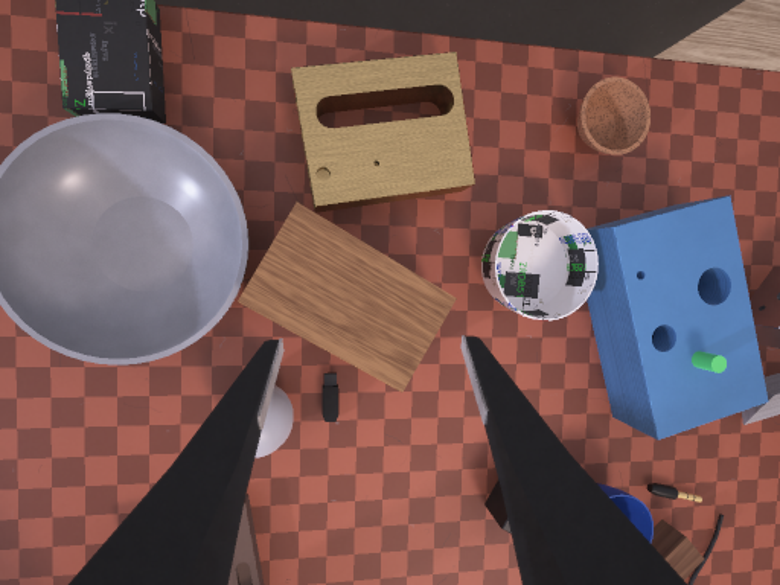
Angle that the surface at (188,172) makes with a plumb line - 51°
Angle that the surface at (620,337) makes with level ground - 90°
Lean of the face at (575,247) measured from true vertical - 6°
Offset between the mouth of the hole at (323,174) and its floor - 0.8 cm
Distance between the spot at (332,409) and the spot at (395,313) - 11.4 cm
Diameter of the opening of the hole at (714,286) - 3.1 cm
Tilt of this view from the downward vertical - 10°
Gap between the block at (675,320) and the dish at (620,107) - 5.4 cm
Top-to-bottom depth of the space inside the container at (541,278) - 3.9 cm
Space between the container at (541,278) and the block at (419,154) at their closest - 4.3 cm
